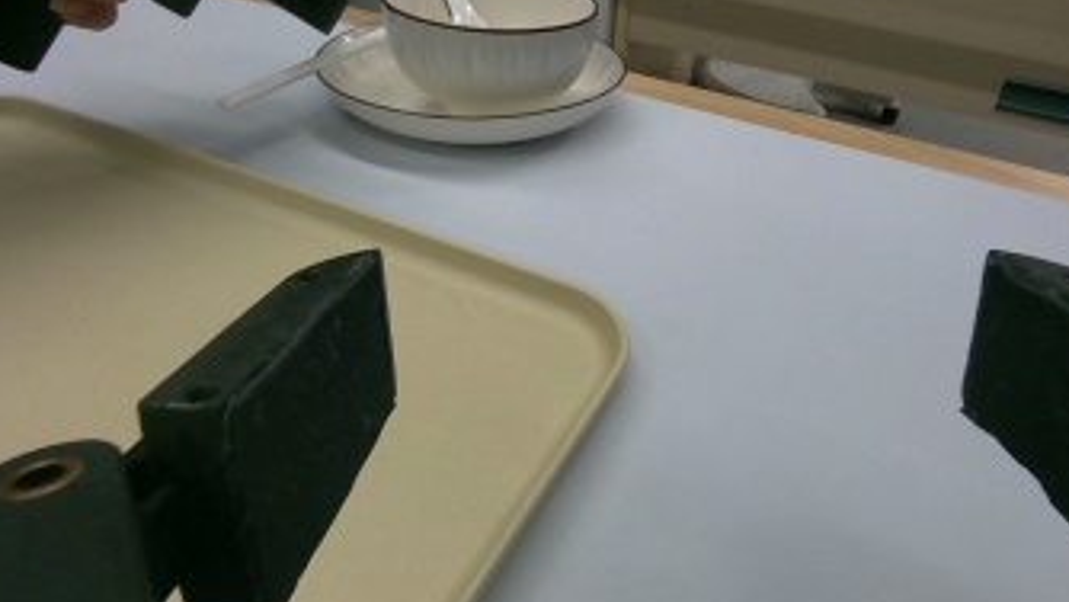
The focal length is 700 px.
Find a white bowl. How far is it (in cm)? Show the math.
Location: (510, 62)
Edges: (388, 43), (590, 43)
Size in pixels = 590 - 388 = 202 px
Actual size: about 10.3 cm
Depth = focal length * actual size / size in pixels = 700 * 10.3 / 202 = 35.7 cm
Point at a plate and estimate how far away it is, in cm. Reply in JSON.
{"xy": [379, 84], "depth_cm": 41.2}
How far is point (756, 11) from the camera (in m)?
1.398
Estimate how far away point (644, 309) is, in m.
0.276
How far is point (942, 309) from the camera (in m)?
0.292
